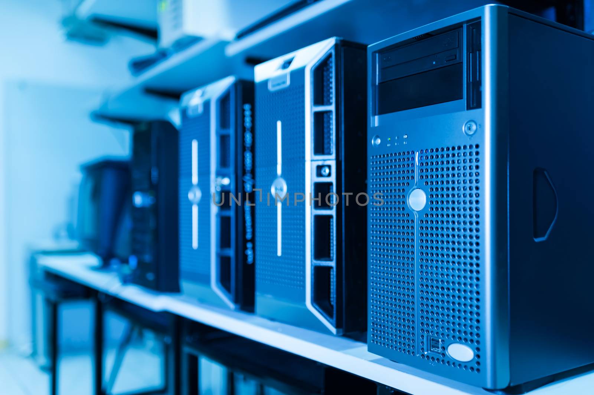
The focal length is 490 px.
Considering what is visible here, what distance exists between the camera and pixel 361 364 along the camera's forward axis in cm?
75

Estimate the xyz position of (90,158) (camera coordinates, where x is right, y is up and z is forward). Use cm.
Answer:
(-144, 27, 341)

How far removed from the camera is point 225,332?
4.41 feet

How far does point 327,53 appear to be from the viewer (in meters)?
0.89

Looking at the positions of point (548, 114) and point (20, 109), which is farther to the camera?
point (20, 109)

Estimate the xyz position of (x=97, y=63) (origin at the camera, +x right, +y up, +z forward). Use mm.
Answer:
(-1433, 961, 3516)

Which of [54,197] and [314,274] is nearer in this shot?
[314,274]

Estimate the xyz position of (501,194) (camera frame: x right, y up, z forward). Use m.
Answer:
(0.24, 0.00, 0.58)

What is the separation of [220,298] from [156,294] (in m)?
0.34

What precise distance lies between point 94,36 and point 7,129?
83 centimetres

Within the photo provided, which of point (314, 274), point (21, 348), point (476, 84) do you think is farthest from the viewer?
point (21, 348)

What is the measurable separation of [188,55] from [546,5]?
0.95 metres

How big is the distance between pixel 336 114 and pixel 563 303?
0.47 meters

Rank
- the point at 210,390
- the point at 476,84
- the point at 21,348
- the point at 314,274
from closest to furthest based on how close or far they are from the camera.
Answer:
the point at 476,84 → the point at 314,274 → the point at 210,390 → the point at 21,348

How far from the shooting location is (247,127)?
1.15 m

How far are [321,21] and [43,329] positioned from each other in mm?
2681

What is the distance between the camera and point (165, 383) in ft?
7.96

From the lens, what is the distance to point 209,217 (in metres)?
1.18

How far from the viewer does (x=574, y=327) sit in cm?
67

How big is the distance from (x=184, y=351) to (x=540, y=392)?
37.4 inches

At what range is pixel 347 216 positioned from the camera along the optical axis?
0.89 meters

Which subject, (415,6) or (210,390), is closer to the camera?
(415,6)

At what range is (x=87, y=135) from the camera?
134 inches
